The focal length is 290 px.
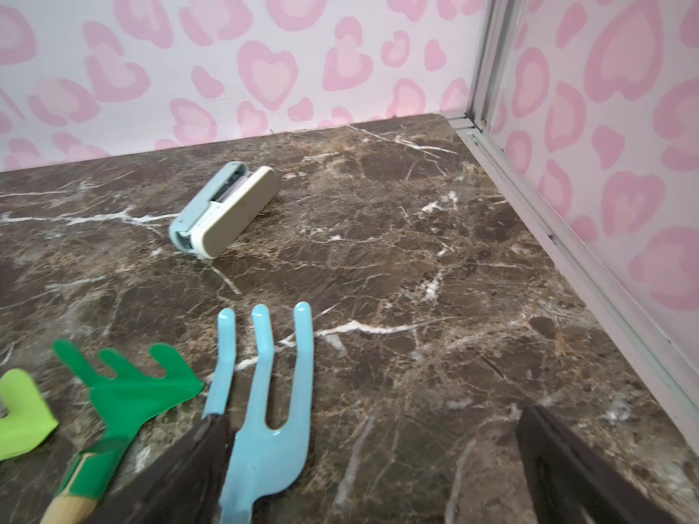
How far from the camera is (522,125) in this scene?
1.228 feet

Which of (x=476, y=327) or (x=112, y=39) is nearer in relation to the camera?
(x=476, y=327)

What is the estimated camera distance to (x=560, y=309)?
202mm

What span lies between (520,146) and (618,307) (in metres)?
0.230

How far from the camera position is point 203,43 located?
1.187ft

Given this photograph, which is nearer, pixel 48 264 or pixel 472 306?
pixel 472 306

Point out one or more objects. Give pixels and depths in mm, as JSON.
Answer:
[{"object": "light blue fork", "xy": [268, 431], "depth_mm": 165}]

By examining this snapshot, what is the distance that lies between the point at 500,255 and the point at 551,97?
0.710 feet

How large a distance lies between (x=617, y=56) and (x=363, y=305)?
0.996ft

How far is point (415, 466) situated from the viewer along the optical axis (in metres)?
0.154

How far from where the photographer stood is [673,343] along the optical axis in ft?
0.735

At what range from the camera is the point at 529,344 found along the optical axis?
0.188 metres

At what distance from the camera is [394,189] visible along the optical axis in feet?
1.000

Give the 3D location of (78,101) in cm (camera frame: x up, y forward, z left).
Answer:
(18.6, 38.7, 33.6)

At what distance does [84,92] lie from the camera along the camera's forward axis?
38.1 centimetres

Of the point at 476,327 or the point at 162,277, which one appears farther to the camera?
the point at 162,277

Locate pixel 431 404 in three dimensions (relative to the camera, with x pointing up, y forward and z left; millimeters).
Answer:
(-79, 172, -49)

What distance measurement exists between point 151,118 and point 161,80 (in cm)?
5.2
